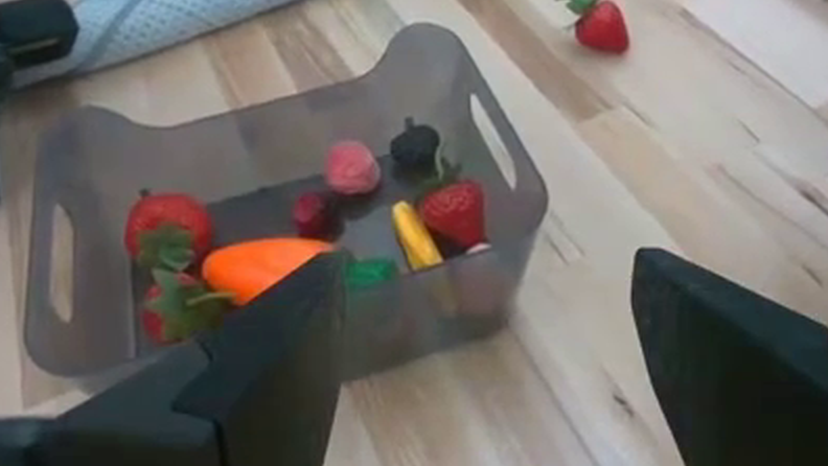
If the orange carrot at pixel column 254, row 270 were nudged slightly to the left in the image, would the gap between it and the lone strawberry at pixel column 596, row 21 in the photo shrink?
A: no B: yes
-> A: no
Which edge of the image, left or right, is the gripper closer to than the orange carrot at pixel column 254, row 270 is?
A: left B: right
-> B: right
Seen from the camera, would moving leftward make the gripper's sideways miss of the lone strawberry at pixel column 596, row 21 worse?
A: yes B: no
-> A: yes
